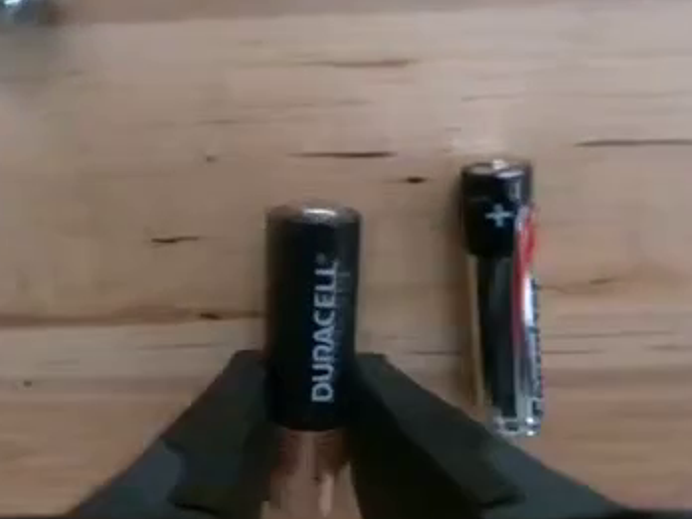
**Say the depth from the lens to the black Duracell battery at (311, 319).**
9.2 cm

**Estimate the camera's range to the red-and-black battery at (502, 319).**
10.0 cm

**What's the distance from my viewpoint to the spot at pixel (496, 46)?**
9.5 cm

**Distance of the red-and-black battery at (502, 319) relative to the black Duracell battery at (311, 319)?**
2.9 cm

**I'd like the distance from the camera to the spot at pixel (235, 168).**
9.3 cm

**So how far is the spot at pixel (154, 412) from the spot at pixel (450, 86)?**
6.8 cm

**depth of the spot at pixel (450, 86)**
9.5 cm

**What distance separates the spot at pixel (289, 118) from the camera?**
9.3 cm

